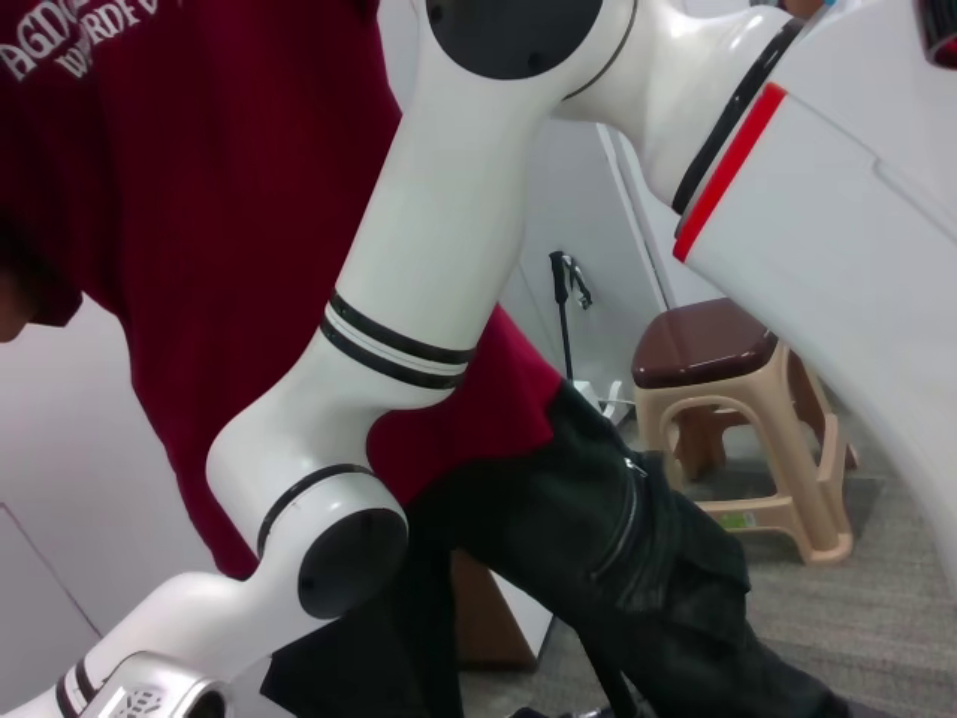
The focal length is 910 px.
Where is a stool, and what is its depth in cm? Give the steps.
Location: (712, 373)
Endpoints: (644, 332), (852, 539)
Size in pixels = sqrt((852 - 644)^2 + (539 - 332)^2) = 293 px
Physical size: about 56.2 cm
Depth = focal length * physical size / size in pixels = 910 * 56.2 / 293 = 174.5 cm
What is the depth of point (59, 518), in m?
1.210
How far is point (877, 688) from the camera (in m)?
1.476
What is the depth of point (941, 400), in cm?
31.8
